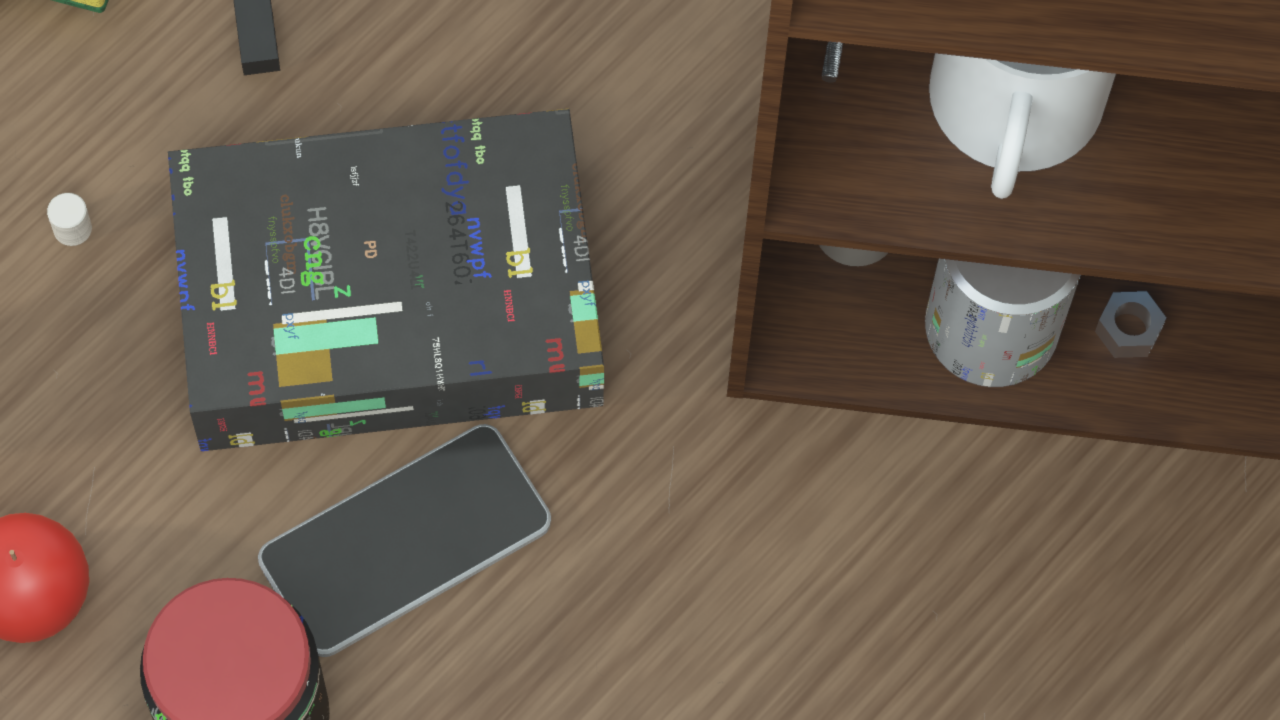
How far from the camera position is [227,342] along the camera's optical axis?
6.043ft

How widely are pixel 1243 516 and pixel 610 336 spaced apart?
360 millimetres

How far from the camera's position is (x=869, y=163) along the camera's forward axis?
1.708m

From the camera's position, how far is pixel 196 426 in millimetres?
1847

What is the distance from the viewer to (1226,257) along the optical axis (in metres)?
1.693

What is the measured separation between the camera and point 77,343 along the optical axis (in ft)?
6.250

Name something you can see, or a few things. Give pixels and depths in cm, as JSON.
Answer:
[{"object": "nut", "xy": [1136, 308], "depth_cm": 190.4}, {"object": "cylinder", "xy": [69, 219], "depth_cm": 190.5}]

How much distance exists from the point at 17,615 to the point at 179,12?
1.274 feet

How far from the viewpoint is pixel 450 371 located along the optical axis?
183.8 cm

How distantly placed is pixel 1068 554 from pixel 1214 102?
280 millimetres

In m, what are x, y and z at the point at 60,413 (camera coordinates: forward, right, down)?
(1.889, -0.317, 0.029)

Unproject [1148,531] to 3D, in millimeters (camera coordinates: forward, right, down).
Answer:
(1875, 276, 93)

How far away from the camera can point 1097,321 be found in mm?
1911

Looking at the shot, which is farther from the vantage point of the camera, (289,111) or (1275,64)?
(289,111)

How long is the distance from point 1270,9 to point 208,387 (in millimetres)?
624

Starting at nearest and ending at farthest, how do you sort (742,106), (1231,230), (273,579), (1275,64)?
(1275,64), (1231,230), (273,579), (742,106)

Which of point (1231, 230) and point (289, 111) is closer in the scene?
point (1231, 230)

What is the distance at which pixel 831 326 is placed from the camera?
190.7 centimetres
